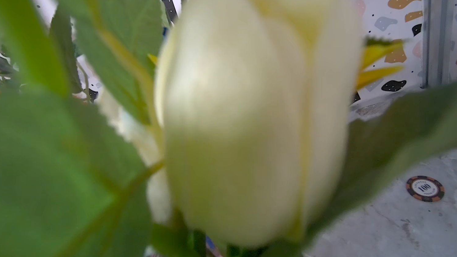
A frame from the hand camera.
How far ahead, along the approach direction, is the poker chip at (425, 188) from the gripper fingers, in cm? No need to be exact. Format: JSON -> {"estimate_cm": 16}
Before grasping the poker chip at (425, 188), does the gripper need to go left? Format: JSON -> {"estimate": false}
